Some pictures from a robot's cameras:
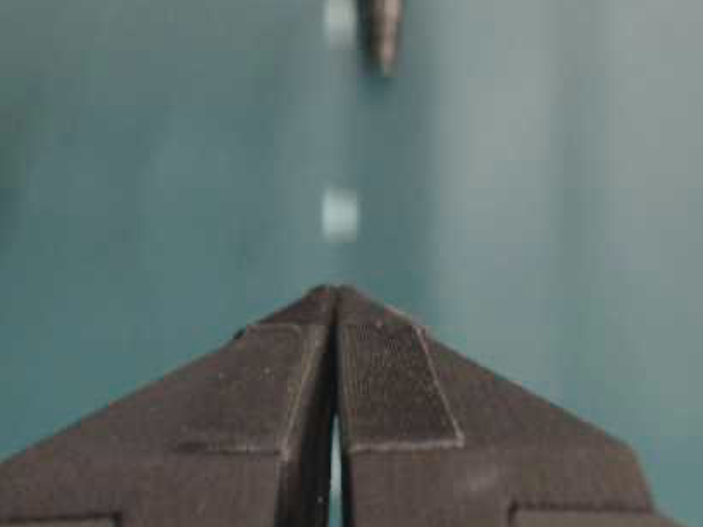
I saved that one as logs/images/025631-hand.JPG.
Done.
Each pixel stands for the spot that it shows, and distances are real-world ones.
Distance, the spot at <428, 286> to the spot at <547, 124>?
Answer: 83 mm.
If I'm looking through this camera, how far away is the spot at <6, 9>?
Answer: 407 mm.
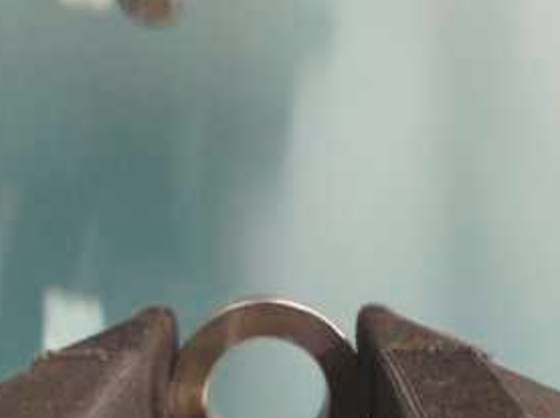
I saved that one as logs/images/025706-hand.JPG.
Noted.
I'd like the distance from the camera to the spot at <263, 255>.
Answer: 268 mm.
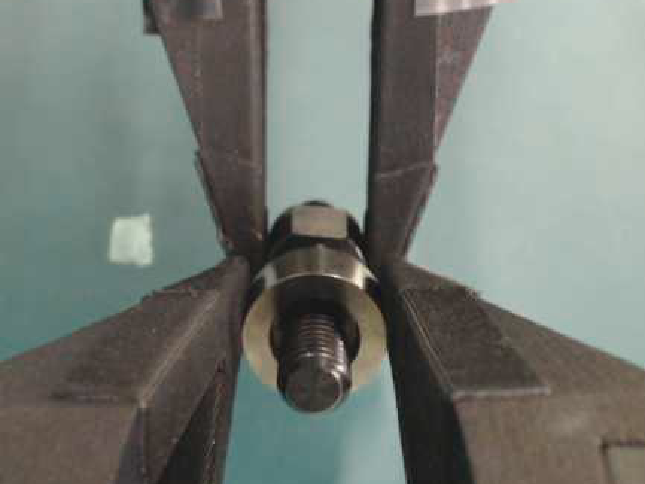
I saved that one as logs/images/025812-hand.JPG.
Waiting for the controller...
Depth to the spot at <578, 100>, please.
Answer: 317 mm.
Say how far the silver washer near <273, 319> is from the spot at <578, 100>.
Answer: 196 mm.
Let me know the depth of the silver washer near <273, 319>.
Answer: 156 mm.
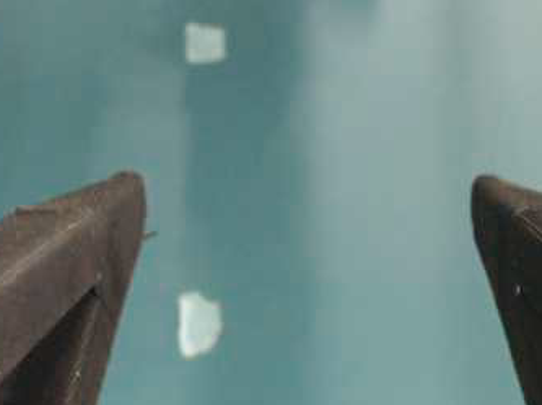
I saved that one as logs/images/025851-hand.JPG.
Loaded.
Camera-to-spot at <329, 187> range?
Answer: 310 mm.
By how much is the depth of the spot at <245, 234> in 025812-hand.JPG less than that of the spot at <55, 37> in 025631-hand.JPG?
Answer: 256 mm.
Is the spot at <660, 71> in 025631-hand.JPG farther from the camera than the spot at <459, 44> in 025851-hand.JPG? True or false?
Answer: True.
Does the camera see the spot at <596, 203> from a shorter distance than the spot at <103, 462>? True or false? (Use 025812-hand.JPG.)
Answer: False.
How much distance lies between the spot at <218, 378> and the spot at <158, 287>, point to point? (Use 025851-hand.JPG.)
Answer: 31 mm.
